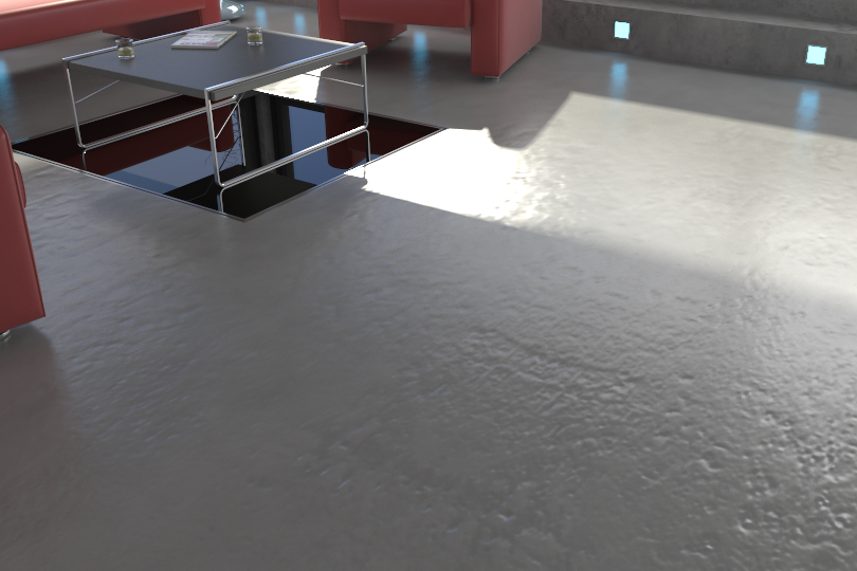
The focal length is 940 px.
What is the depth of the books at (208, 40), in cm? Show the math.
Opposite edges: (171, 46), (236, 32)
Real span ≈ 32.9 cm
Apparent span = √((236 − 171)² + (46 − 32)²) = 66 px
Depth = focal length × real span ÷ apparent span = 940 × 32.9 ÷ 66 = 468.6 cm
